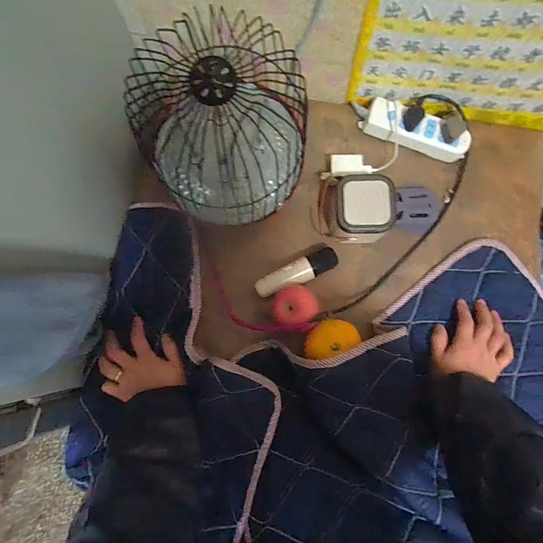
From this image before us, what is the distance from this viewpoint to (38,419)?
0.41 metres

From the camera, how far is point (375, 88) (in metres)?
0.55

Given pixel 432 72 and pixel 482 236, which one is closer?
pixel 432 72

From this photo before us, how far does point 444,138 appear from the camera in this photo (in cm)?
53.7

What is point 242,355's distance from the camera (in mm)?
489

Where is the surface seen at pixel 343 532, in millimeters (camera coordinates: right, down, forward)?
(98, 356, 438)

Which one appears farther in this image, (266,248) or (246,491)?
(266,248)

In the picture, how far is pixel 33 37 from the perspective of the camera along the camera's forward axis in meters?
0.52

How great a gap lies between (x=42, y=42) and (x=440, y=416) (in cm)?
84.9

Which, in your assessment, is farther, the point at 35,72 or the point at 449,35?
the point at 35,72

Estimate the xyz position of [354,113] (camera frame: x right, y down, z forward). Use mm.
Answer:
(146, -279, 567)

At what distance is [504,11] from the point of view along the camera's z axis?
0.39 m

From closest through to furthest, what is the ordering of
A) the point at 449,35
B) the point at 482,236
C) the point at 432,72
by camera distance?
the point at 449,35
the point at 432,72
the point at 482,236

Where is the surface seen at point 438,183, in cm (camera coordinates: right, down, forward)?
(28.8, -15.2, 55.4)

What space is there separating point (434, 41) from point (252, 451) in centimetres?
61.3

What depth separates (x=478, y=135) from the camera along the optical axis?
56.4 centimetres

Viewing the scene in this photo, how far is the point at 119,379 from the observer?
0.47m

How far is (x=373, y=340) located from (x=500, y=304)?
0.773ft

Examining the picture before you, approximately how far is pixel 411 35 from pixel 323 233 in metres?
0.30

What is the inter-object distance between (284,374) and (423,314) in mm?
242

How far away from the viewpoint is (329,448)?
463mm

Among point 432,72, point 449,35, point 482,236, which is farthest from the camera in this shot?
point 482,236

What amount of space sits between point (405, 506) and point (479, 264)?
0.37 m
